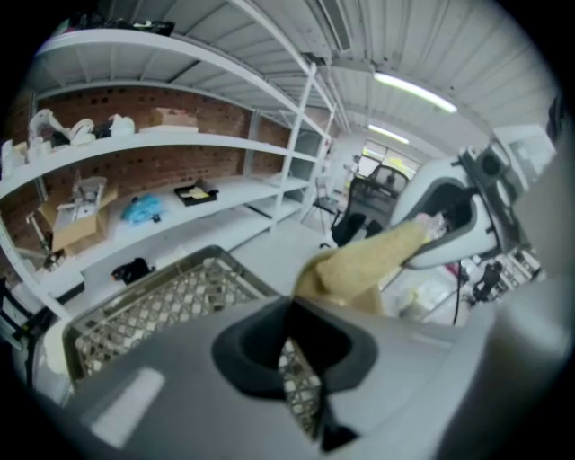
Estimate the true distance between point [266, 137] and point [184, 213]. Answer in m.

Best guess: 1.575m.

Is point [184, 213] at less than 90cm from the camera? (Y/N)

Y

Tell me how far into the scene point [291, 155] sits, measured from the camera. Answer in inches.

Maybe 51.0in.

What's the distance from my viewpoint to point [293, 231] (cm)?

Around 186.3cm.

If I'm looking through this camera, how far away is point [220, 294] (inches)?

That's 13.1in.

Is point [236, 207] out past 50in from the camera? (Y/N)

Y

